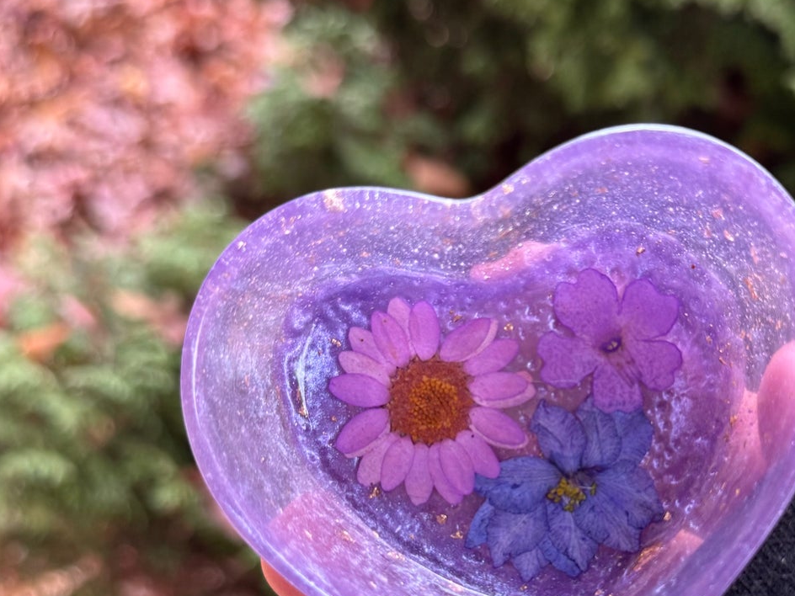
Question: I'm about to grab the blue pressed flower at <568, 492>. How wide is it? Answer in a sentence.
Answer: A grasp on the blue pressed flower at <568, 492> requires a jaw opening of about 1.2 inches.

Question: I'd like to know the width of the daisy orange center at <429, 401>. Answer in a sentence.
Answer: The width of the daisy orange center at <429, 401> is 0.5 inches.

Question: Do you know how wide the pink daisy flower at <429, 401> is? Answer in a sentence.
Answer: The real width of the pink daisy flower at <429, 401> is roughly 1.3 inches.

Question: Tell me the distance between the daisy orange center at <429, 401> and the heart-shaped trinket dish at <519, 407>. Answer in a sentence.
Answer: The distance separating the daisy orange center at <429, 401> and the heart-shaped trinket dish at <519, 407> is roughly 0.6 inches.

